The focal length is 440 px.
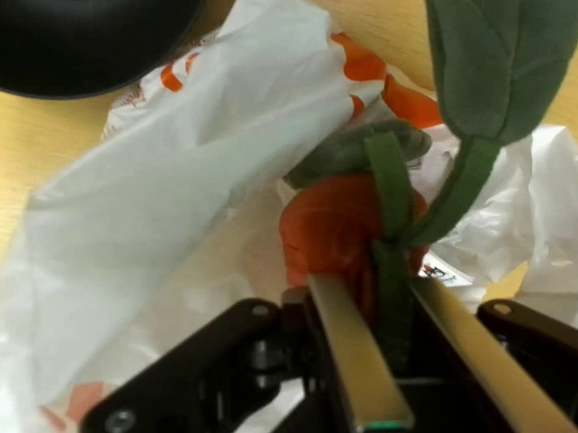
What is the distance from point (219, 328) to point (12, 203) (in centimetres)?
30.1

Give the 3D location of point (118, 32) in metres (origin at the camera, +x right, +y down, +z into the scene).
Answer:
(-0.107, -0.116, 0.274)

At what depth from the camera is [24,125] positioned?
30.3 centimetres

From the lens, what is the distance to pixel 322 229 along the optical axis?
0.465 feet

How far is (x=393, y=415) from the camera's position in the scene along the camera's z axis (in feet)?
0.242

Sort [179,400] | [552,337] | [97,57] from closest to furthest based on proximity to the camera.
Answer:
1. [179,400]
2. [552,337]
3. [97,57]

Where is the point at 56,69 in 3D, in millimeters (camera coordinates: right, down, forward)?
(-143, -91, 267)

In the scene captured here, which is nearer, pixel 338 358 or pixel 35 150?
pixel 338 358

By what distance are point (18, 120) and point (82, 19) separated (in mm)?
87

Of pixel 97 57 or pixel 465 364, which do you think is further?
pixel 97 57

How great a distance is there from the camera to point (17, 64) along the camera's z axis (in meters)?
0.256

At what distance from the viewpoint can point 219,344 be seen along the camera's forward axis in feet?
0.333

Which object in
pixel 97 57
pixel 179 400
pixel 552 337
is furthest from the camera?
pixel 97 57

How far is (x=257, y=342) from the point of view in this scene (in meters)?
0.109

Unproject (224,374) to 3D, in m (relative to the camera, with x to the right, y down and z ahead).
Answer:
(-0.015, 0.035, 0.099)

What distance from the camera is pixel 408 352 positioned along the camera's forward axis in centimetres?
12.9

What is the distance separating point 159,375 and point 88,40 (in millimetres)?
254

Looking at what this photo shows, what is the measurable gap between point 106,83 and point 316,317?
8.43 inches

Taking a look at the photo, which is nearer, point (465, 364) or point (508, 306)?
point (465, 364)

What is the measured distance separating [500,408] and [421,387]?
0.019 m

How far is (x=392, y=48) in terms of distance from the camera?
1.016 feet

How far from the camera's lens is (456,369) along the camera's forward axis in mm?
97

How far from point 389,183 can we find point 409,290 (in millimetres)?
31
